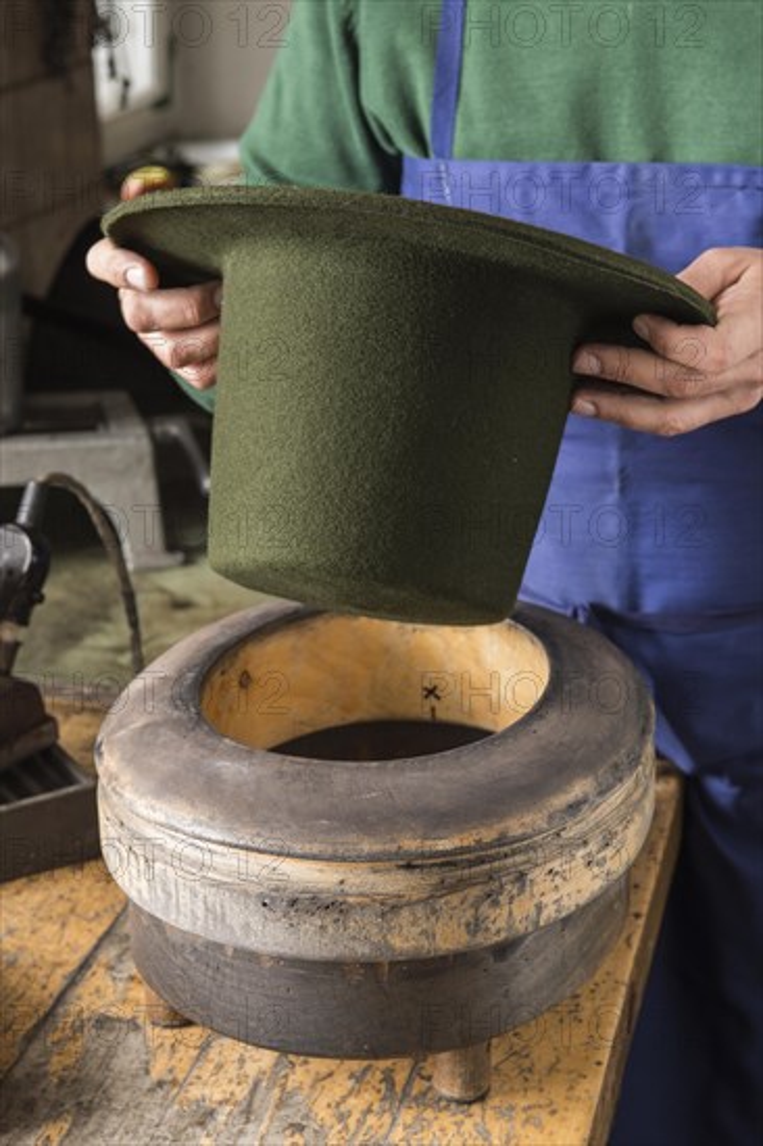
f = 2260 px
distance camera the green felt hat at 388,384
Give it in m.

Looks like 1.21 metres.

